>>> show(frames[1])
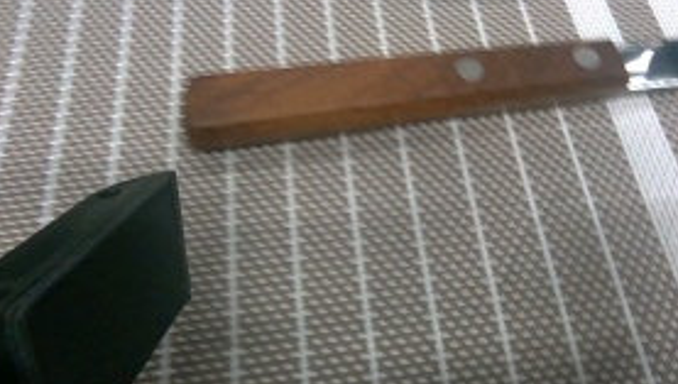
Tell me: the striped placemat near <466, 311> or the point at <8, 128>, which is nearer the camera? striped placemat near <466, 311>
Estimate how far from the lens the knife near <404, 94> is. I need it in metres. 0.114
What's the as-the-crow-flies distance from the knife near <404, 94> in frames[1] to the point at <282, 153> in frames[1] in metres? 0.030
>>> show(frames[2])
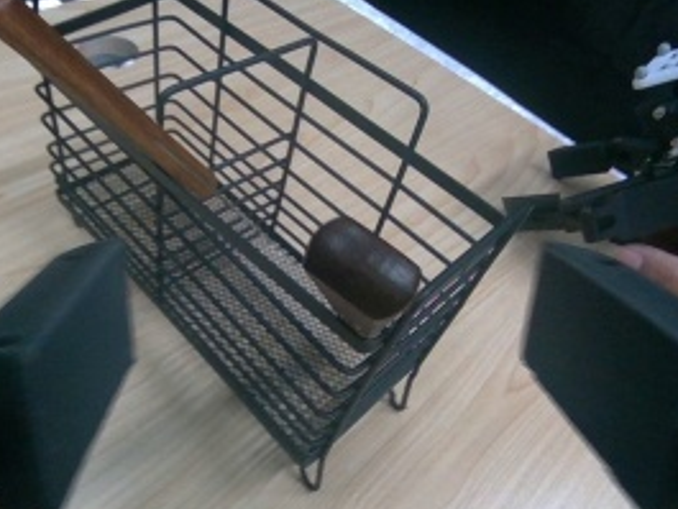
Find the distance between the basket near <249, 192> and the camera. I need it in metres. 0.359
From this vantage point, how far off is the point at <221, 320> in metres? 0.297
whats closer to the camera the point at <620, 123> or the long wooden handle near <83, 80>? long wooden handle near <83, 80>
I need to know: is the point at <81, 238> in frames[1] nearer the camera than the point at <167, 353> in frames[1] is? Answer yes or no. Yes
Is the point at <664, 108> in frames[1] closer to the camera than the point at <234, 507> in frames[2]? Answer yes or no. Yes
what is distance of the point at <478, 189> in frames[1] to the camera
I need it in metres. 0.114
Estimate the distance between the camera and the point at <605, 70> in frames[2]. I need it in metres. 1.229
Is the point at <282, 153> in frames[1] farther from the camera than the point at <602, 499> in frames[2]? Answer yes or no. No
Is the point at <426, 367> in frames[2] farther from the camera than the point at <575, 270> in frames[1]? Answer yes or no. Yes
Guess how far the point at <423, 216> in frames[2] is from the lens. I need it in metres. 0.388
